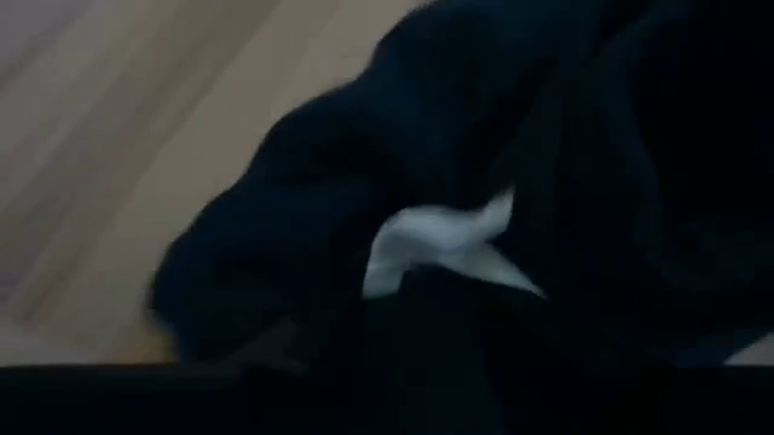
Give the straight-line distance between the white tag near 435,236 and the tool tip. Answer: 1.7 cm
